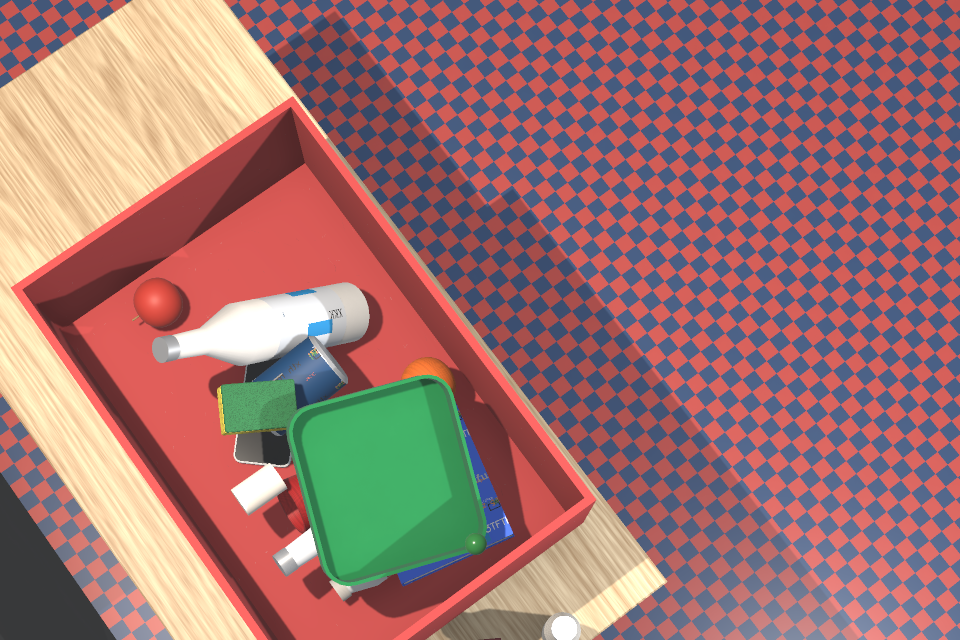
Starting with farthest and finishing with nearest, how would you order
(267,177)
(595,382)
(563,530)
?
(595,382) > (267,177) > (563,530)

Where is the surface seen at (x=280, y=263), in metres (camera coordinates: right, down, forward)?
(-0.257, -0.073, 2.372)

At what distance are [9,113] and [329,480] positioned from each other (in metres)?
0.69

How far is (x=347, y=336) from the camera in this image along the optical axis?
2291 millimetres

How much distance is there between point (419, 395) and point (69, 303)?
46.3 cm

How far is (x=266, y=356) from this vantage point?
7.208 feet

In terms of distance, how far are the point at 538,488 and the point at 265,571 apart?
13.99 inches

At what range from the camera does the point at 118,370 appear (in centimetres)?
233.7

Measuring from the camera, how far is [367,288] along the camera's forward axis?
2.37m

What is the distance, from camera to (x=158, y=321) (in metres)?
2.31

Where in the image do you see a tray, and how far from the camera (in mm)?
[385, 479], 2162 mm

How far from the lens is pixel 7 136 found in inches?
94.81

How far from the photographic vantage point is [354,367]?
234.2 centimetres

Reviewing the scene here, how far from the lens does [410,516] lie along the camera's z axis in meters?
2.17

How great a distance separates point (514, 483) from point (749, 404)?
105.7cm

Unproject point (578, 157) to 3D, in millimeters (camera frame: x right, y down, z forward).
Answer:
(181, -298, 3372)

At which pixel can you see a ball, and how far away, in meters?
(475, 543), 2.128 meters

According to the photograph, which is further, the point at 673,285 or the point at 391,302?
the point at 673,285

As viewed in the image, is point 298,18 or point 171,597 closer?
point 171,597
